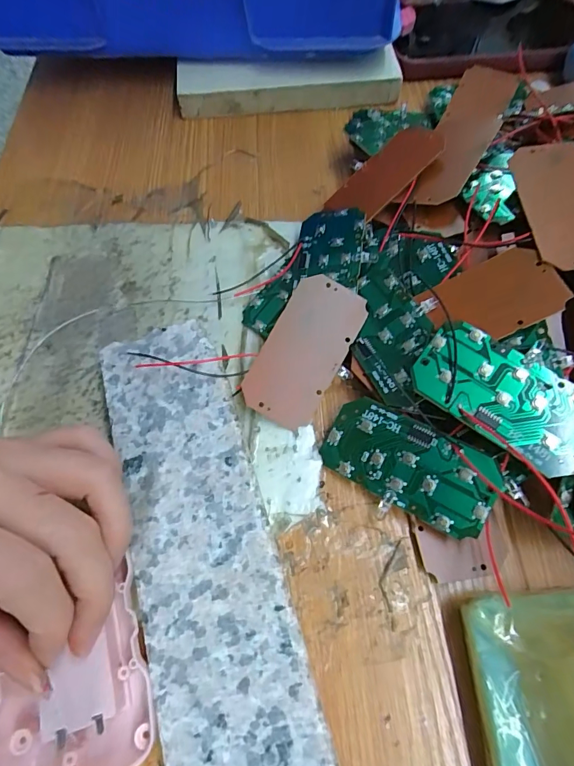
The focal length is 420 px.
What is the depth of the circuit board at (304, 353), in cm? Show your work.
Opposite edges: (341, 284), (267, 420)
Physical size ≈ 7.6 cm
Size in the image = √((341 − 267)² + (420 − 284)²) = 155 px
Distance from the camera = focal length × physical size / size in the image = 420 × 7.6 / 155 = 20.6 cm
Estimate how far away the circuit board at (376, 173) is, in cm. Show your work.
Opposite edges: (341, 210), (428, 129)
Physical size ≈ 6.9 cm
Size in the image = √((428 − 341)² + (210 − 129)²) = 119 px
Distance from the camera = focal length × physical size / size in the image = 420 × 6.9 / 119 = 24.4 cm
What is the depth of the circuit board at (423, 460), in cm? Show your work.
Opposite edges: (332, 423), (491, 508)
Physical size ≈ 8.0 cm
Size in the image = √((491 − 332)² + (508 − 423)²) = 180 px
Distance from the camera = focal length × physical size / size in the image = 420 × 8.0 / 180 = 18.7 cm
